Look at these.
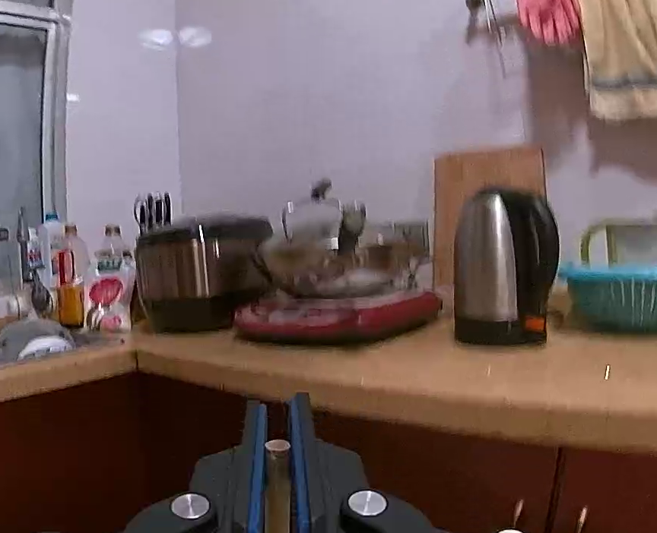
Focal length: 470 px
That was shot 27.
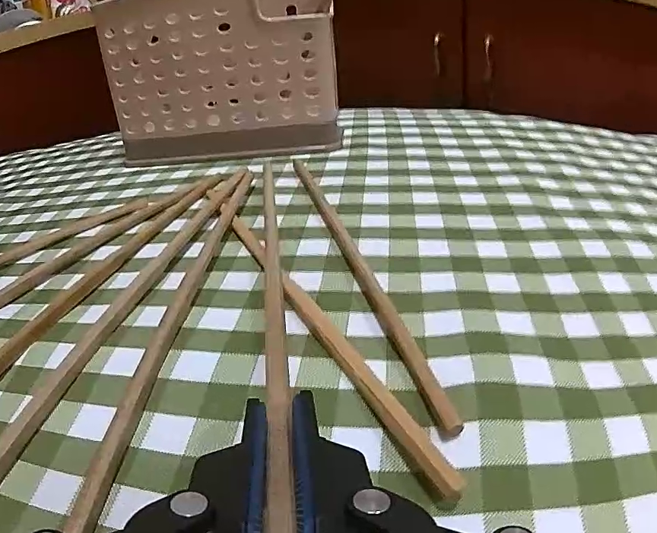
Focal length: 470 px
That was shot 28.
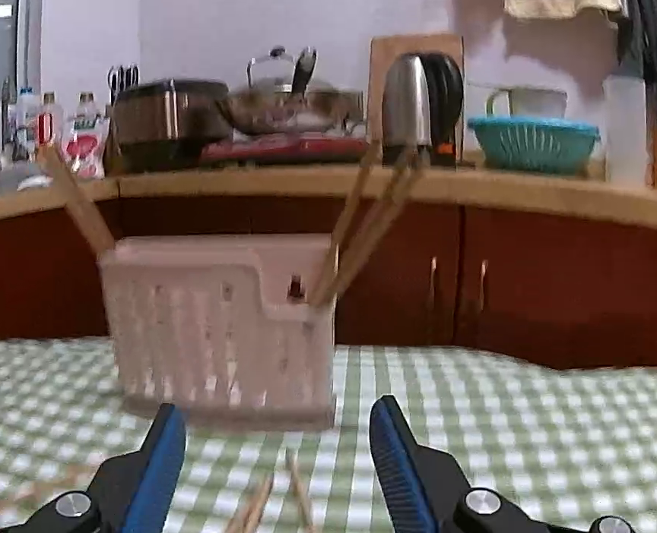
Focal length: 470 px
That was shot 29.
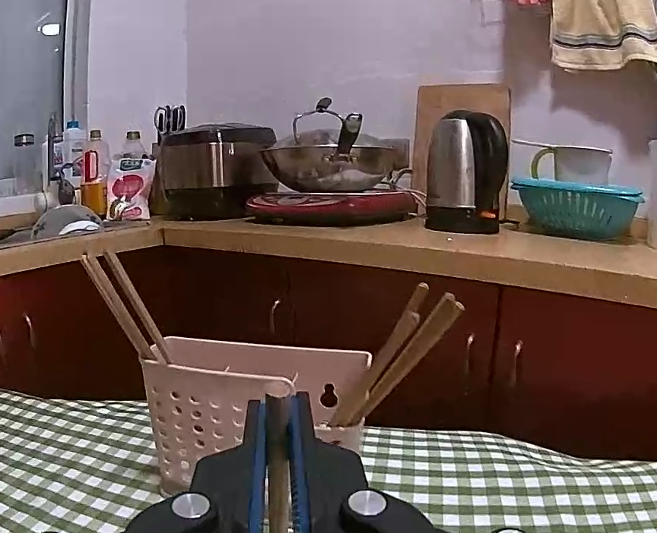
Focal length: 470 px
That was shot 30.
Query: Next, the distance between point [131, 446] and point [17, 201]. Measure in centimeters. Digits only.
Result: 105.7
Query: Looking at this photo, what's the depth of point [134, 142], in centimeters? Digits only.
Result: 126.7
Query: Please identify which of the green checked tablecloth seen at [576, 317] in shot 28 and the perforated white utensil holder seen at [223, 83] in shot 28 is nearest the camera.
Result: green checked tablecloth
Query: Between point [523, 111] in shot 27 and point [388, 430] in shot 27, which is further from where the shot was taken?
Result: point [523, 111] in shot 27
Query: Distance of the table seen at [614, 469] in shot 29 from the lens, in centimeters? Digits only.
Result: 28.4
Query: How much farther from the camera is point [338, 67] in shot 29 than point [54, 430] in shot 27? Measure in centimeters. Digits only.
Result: 59.1
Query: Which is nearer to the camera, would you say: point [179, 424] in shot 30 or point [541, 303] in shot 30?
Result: point [179, 424] in shot 30
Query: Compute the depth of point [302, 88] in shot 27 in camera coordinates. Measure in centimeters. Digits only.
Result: 125.1
